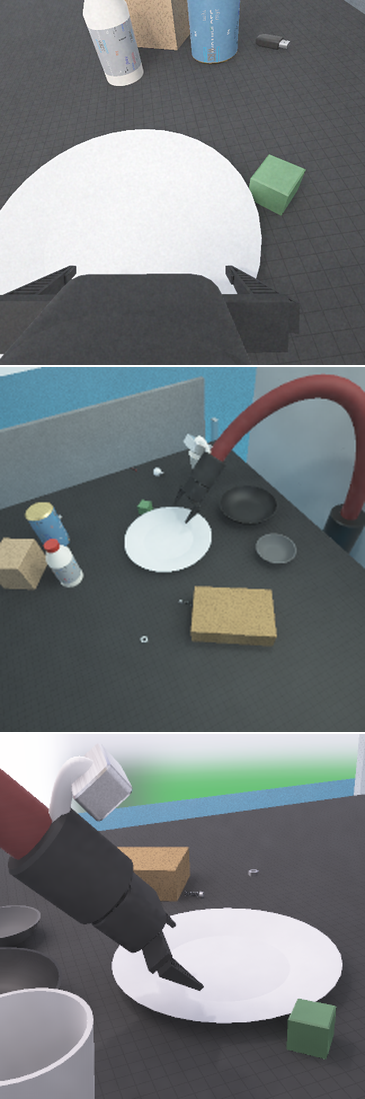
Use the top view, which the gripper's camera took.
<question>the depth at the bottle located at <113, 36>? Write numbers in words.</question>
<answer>Thirty-one centimetres</answer>
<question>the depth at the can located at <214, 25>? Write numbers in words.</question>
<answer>Thirty-three centimetres</answer>
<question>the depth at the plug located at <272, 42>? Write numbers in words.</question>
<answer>Thirty-seven centimetres</answer>
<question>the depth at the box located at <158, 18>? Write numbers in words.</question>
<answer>Thirty-eight centimetres</answer>
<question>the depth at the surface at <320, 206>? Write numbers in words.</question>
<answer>Twenty-two centimetres</answer>
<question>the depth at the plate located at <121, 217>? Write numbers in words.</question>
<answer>Twenty-three centimetres</answer>
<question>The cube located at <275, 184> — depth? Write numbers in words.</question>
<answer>Twenty centimetres</answer>
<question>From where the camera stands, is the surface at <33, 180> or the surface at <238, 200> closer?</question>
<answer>The surface at <238, 200></answer>
